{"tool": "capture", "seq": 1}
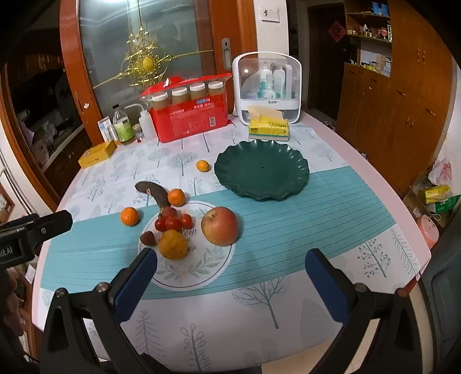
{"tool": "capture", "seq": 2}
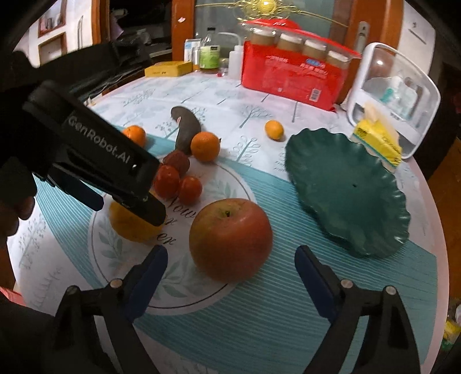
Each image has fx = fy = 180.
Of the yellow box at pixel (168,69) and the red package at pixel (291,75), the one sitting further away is the yellow box.
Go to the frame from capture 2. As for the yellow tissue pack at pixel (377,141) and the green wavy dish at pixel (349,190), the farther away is the yellow tissue pack.
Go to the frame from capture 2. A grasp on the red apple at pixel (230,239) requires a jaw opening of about 62 mm.
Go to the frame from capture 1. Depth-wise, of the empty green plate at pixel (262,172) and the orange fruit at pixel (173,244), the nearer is the orange fruit.
